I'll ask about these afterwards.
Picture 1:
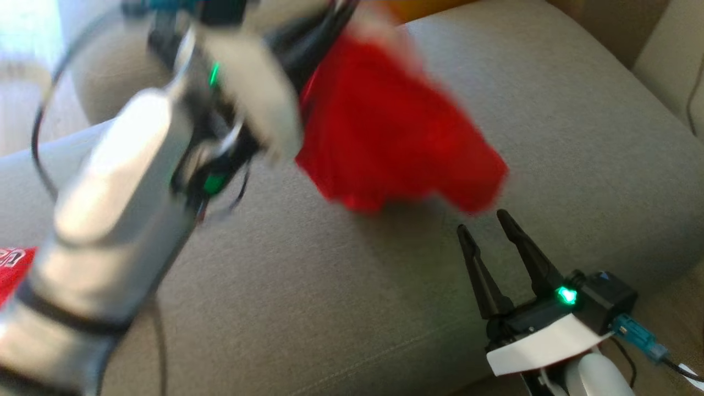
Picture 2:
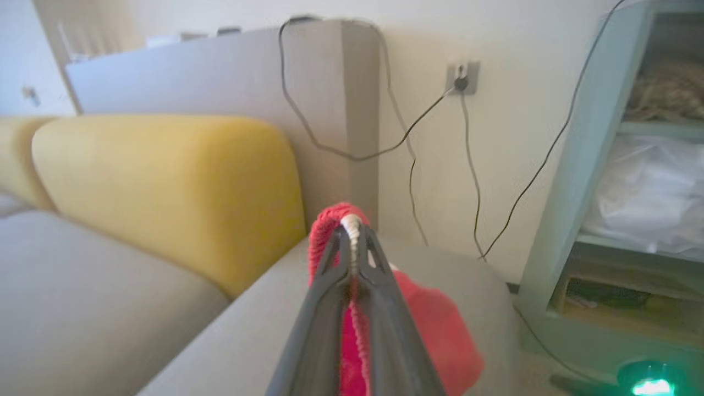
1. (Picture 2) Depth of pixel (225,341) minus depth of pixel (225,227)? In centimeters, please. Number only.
-17.8
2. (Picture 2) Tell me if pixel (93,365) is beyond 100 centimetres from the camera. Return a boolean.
false
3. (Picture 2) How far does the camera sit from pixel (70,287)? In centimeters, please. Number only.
57.9
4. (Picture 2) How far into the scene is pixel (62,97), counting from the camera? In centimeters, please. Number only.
152.5
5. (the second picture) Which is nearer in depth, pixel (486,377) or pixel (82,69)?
pixel (486,377)
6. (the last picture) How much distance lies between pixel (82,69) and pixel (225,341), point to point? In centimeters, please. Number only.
167.7
